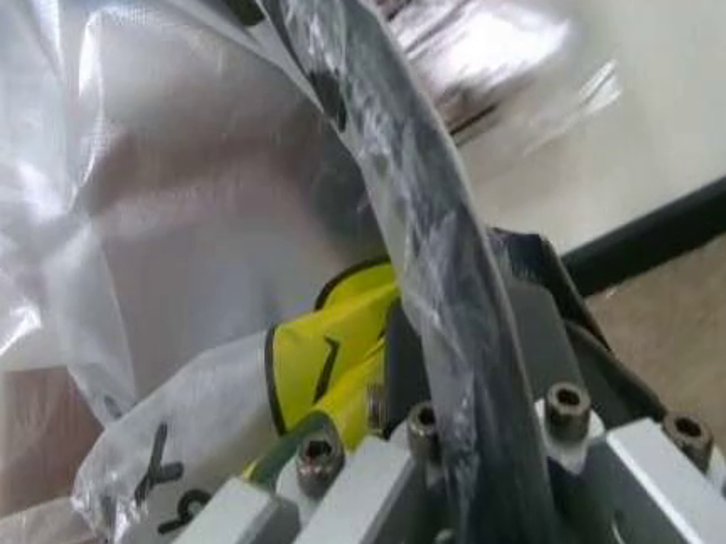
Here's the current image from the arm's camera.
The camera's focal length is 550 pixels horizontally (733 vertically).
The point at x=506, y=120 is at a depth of 14.4 in.
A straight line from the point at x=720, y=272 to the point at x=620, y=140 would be 5.3 in long.
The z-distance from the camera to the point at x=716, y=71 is 16.0 in.
